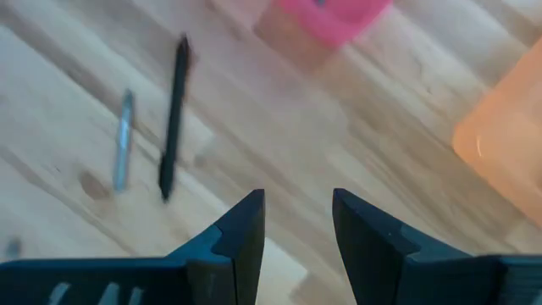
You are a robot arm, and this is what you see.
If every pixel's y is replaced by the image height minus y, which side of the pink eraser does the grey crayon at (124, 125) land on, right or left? left
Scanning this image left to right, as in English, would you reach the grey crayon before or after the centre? before
